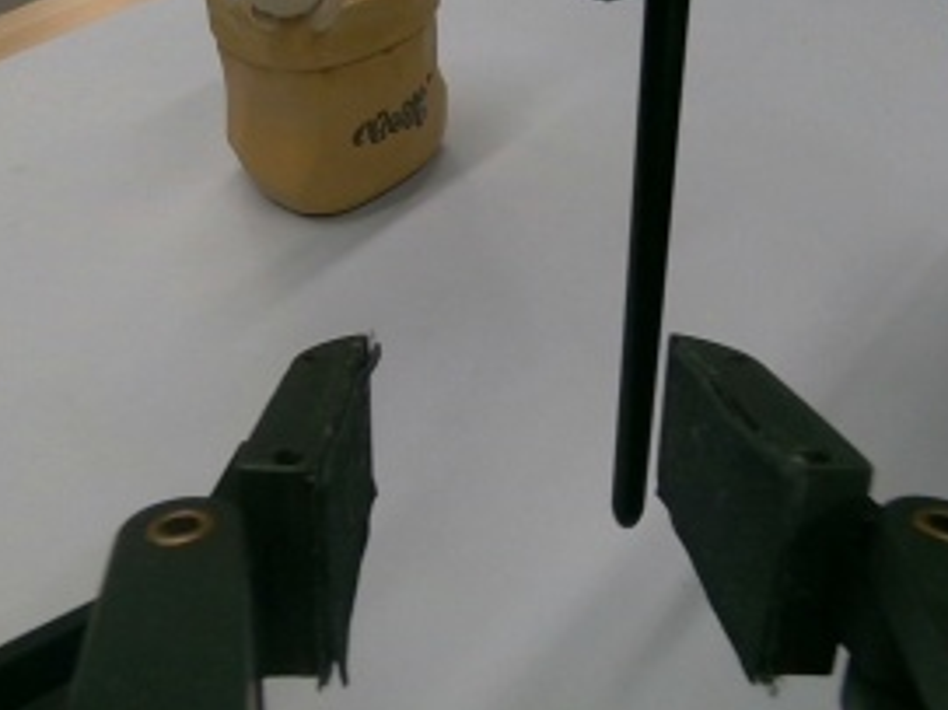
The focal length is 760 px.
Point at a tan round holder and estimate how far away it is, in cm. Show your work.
Pixel: (334, 96)
Endpoints: (228, 90), (435, 57)
Span in pixels = sqrt((435 - 228)^2 + (90 - 57)^2) = 210 px
Real span ≈ 7.3 cm
Distance = focal length * real span / span in pixels = 760 * 7.3 / 210 = 26.4 cm
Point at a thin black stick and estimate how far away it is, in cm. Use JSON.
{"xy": [666, 33], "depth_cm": 8.0}
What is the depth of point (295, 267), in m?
0.271
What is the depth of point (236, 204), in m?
0.295
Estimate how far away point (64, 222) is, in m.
0.294
